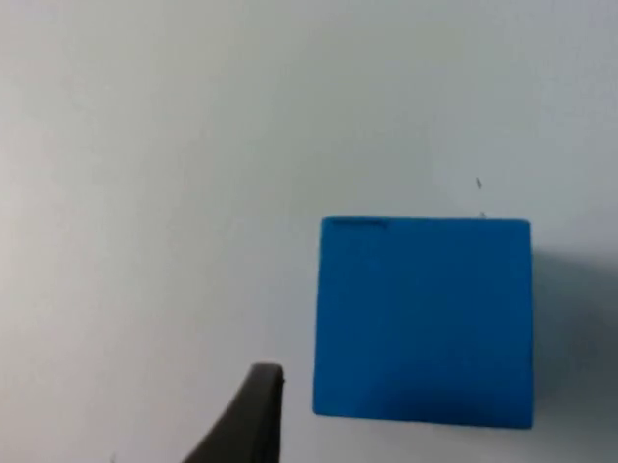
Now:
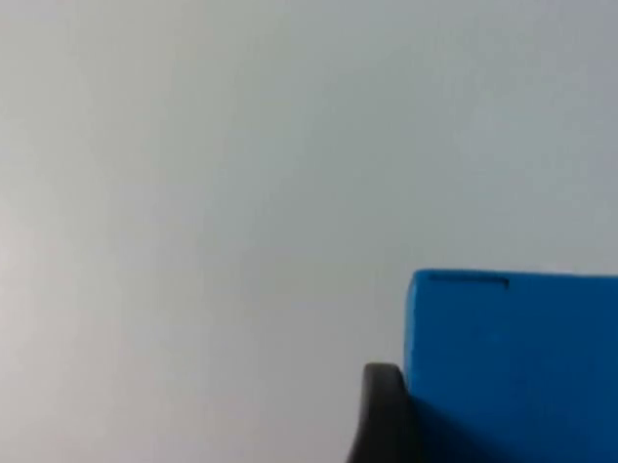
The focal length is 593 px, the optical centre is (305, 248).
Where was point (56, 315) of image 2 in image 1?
[8, 209]
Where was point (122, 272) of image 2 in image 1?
[78, 152]
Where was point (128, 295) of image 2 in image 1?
[88, 180]
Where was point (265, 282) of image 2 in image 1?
[248, 155]
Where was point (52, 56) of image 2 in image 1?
out of view
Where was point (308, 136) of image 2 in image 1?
out of view
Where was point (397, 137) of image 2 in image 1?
out of view
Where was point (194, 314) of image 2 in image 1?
[168, 197]
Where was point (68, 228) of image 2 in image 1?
[10, 104]
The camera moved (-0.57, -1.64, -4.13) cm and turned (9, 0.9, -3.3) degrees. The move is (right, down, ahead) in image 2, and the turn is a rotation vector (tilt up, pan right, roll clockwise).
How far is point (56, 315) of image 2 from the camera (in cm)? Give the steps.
Same point in image 1: (8, 209)
Lens distortion: small
With the camera's turn undone = (8, 209) rotated by (-9, -0.9, 3.3) degrees = (-4, 285)
Disparity in x = -4 − 56 = -60 px
Pixels from centre = -4 − 305 = -309 px
Depth = (focal length × move right − pixels from centre × move ahead) ÷ disparity = (593 × (-0.57) − (-309) × (-4.13)) ÷ (-60) = (-338.01 − 1276.17) ÷ (-60) = -1614.18 ÷ (-60) = 26.9 cm
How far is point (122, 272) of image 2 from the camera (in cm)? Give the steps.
Same point in image 1: (78, 152)
Lens distortion: small
With the camera's turn undone = (78, 152) rotated by (-9, -0.9, 3.3) degrees = (74, 233)
Disparity in x = 74 − 122 = -48 px
Pixels from centre = 74 − 305 = -231 px
Depth = (focal length × move right − pixels from centre × move ahead) ÷ disparity = (593 × (-0.57) − (-231) × (-4.13)) ÷ (-48) = (-338.01 − 954.03) ÷ (-48) = -1292.04 ÷ (-48) = 26.9 cm
